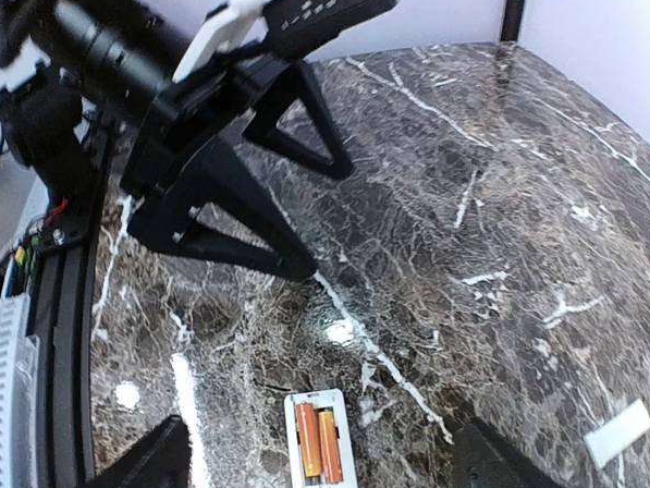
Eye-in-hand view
Depth-wise, the surface at (x=538, y=434) or the surface at (x=233, y=44): which comes first? Use a full sentence. Looking at the surface at (x=538, y=434) and the surface at (x=233, y=44), the camera sits closer to the surface at (x=233, y=44).
distance camera the surface at (x=64, y=375)
Answer in cm. A rough figure will do. Use a full sentence. The picture puts the surface at (x=64, y=375) at a depth of 24 cm.
How far from the camera would you say the surface at (x=115, y=89) is, in cm? A rough figure will do. Use a full sentence. The estimated depth of the surface at (x=115, y=89) from the camera is 15 cm.
Compute the depth of the surface at (x=87, y=272) in camera coordinates. Answer in cm. A rough figure will do. Use a full sentence. The surface at (x=87, y=272) appears at a camera distance of 30 cm.
Given the surface at (x=541, y=29) and the surface at (x=436, y=399), return the one farther from the camera. Use a full sentence. Given the surface at (x=541, y=29) and the surface at (x=436, y=399), the farther one from the lens is the surface at (x=541, y=29).
